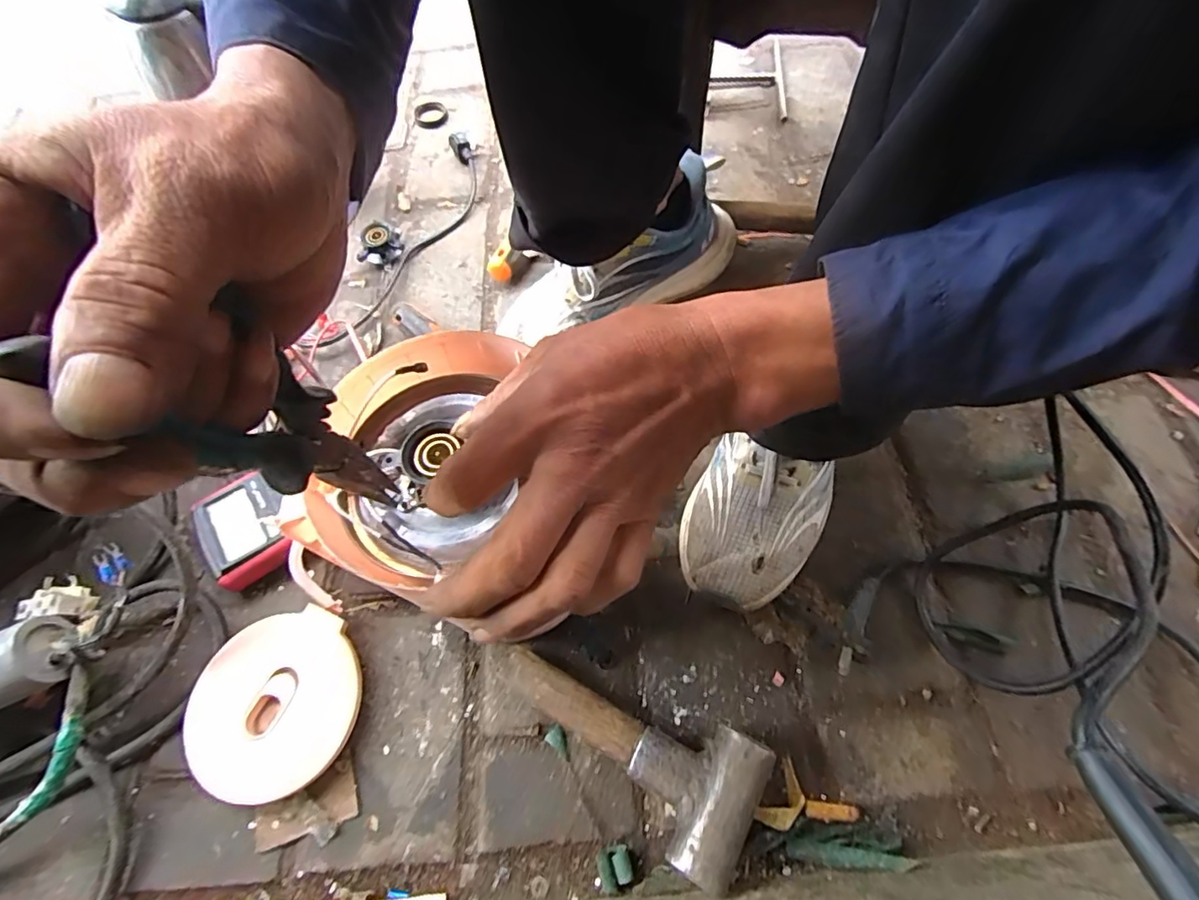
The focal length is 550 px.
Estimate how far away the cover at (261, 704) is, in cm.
41.3
